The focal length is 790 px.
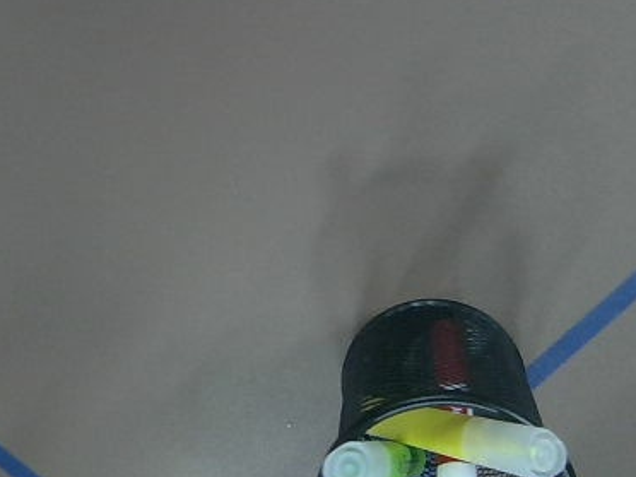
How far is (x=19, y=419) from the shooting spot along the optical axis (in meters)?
0.388

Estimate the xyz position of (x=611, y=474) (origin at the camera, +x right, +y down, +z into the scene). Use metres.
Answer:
(0.134, 0.108, 0.371)

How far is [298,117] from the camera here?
336 mm

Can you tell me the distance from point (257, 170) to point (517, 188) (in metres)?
0.112

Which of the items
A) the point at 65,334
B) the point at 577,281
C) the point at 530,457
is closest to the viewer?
the point at 530,457

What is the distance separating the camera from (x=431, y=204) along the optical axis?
0.342m

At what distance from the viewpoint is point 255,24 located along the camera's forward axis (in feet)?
1.073

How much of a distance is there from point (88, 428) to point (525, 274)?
0.218 meters

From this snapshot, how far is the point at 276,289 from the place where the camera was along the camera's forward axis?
0.359 m

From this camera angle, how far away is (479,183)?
0.338 metres

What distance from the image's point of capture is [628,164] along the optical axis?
331 mm

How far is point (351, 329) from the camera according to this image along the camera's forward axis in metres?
0.362

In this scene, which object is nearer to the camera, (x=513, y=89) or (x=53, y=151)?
(x=513, y=89)

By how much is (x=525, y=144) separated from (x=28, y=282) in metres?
0.232

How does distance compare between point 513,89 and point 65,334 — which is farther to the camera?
point 65,334

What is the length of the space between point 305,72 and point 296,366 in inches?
5.29

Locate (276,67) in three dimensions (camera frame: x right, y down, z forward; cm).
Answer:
(-1.8, -7.2, 33.1)
